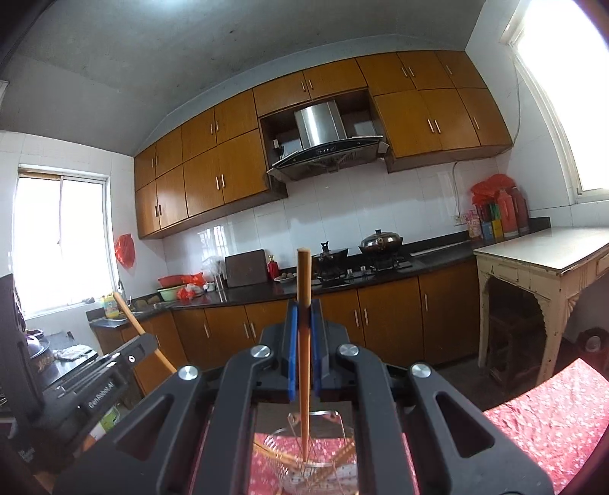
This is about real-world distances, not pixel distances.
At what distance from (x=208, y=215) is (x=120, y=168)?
4.193ft

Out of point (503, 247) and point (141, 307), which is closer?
point (503, 247)

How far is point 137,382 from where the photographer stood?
3.820 ft

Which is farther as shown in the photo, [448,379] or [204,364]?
[204,364]

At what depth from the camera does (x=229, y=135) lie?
169.6 cm

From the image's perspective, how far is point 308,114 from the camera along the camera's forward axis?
5.175ft

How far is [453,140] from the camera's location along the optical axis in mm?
1288

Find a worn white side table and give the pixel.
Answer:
(552,267)

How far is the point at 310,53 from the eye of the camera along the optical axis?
1501mm

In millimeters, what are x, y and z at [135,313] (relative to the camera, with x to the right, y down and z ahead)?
(-1397, 544, 1525)

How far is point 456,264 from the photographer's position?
1173 millimetres

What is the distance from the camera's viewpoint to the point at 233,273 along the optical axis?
2.079m

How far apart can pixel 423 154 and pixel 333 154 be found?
639mm

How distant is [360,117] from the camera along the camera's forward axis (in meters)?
1.788

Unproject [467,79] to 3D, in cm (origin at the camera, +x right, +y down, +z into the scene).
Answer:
(135.3, -139.2, 117.8)

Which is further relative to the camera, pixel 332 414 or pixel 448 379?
pixel 448 379

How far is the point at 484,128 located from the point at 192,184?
2.444 meters

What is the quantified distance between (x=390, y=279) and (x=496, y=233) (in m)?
1.032
